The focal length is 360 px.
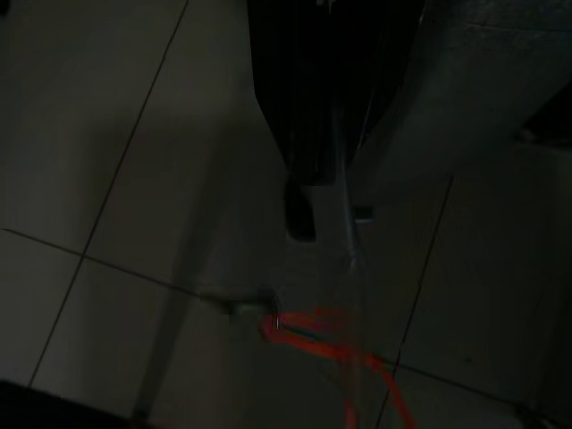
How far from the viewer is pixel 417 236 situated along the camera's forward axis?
2.107 feet

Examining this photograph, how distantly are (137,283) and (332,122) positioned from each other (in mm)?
655

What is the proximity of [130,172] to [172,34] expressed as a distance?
28.4 cm

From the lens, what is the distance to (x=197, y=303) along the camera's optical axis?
640 mm

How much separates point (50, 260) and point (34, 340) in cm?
14.6

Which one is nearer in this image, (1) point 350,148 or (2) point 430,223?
(1) point 350,148

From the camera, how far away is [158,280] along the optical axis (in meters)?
0.648

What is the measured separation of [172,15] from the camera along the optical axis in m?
0.711

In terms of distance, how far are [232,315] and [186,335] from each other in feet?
0.306

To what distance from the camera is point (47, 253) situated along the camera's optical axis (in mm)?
667

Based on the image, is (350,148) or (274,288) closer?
(350,148)

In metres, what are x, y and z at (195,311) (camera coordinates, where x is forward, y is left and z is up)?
(0.641, 0.161, -0.179)

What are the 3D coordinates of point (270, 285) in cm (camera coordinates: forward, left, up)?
(62.3, 2.7, -12.9)

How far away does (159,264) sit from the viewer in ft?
2.127

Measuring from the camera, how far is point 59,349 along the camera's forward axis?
65.2cm

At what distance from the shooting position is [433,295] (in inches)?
24.96

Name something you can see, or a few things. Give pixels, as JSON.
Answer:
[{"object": "keys", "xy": [268, 311]}, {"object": "dangling strap", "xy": [332, 349]}]
